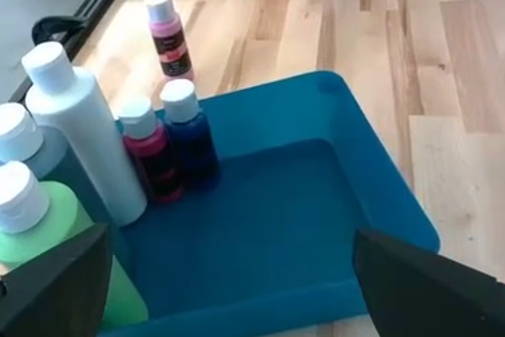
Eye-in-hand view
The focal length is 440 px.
Measured from the gripper's fingertips, which is farther: the white cap at [10, 196] or the small red bottle at [143, 132]? Answer: small red bottle
Pick the one closer to the gripper's fingertips: the pink paint bottle at [165, 20] or the tray at [241, 275]? Answer: tray
Tell me whether the green bottle at [34, 210] has to head closer to the camera or farther from the camera to reach the tray at [241, 275]. Answer: farther
